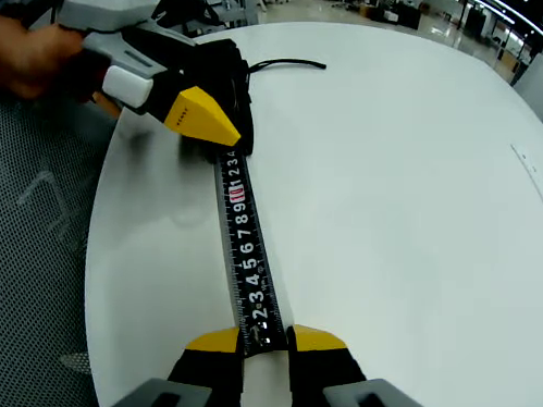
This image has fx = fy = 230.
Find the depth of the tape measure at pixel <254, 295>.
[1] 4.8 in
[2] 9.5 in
1
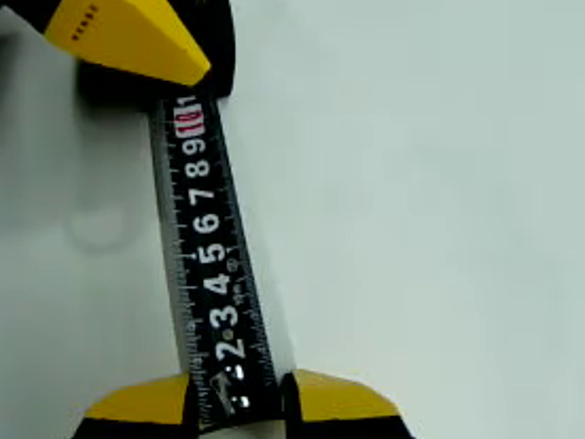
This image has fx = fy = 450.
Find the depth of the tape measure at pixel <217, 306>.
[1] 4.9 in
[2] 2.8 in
1
